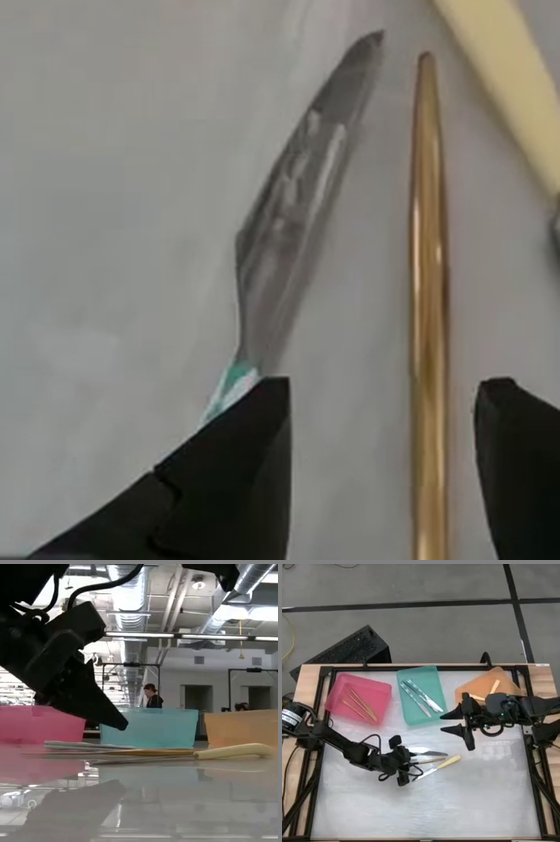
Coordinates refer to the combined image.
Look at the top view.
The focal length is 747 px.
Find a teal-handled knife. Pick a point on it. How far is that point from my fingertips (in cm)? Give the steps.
Where the fingertips would meet: pixel (384, 413), depth ~ 11.0 cm
Teal-handled knife: pixel (303, 207), depth ~ 17.2 cm
Forward = object depth - fingertip depth = 17.2 - 11.0 = 6.2 cm
Right of the fingertips ~ -1.3 cm
Down from the fingertips ~ -3.6 cm
Total distance = sqrt(forward**2 + right**2 + down**2) = sqrt(6.2**2 + (-1.3)**2 + (-3.6)**2) = 7.3 cm
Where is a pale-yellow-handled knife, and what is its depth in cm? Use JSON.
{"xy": [498, 51], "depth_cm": 19.2}
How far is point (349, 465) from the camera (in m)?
0.138
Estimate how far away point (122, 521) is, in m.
0.065
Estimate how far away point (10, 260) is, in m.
0.167
